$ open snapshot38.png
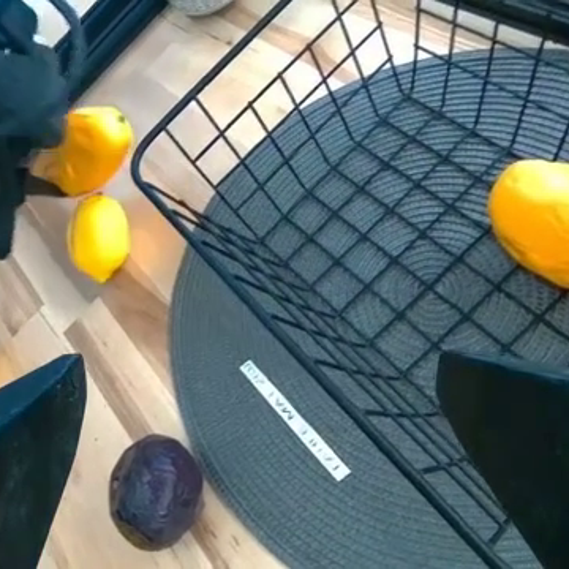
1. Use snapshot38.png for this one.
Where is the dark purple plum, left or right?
left
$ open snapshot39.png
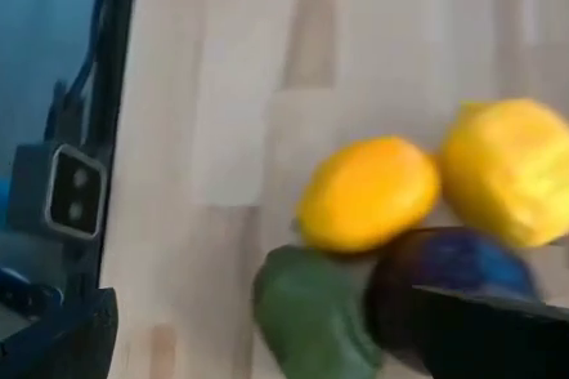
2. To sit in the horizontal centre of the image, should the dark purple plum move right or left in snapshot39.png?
left
